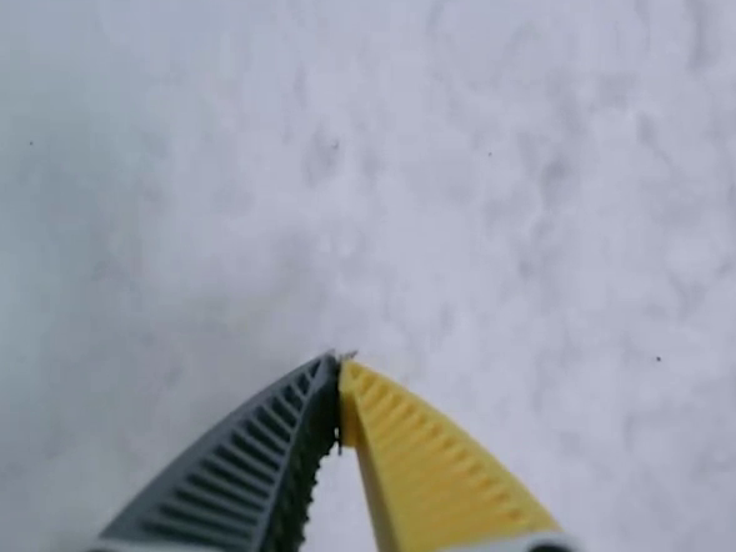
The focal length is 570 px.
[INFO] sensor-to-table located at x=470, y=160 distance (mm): 153
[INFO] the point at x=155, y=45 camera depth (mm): 167
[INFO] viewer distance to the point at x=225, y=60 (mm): 163
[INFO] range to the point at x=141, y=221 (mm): 162
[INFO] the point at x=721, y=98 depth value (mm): 148
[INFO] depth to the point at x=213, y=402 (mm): 156
